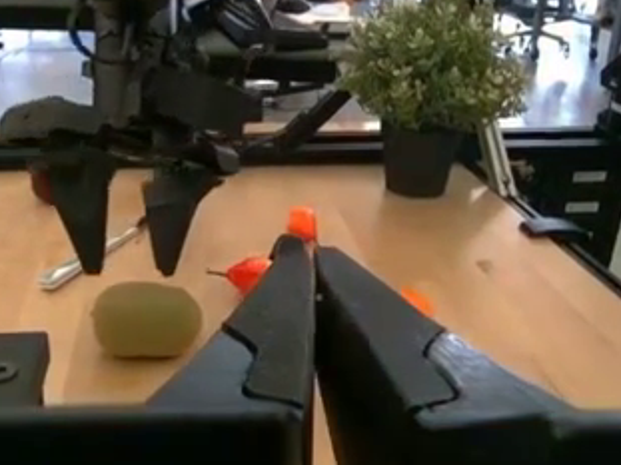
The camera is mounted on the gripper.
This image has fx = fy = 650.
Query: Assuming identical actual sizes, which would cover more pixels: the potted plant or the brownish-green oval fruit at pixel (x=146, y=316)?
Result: the brownish-green oval fruit
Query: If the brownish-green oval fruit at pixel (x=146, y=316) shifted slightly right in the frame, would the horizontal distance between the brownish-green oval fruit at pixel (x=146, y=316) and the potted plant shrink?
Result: yes
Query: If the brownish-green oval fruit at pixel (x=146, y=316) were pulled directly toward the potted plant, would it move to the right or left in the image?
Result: right
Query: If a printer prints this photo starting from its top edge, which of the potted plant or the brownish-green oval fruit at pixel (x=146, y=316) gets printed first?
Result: the potted plant
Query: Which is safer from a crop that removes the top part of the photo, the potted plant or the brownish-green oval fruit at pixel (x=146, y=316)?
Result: the brownish-green oval fruit
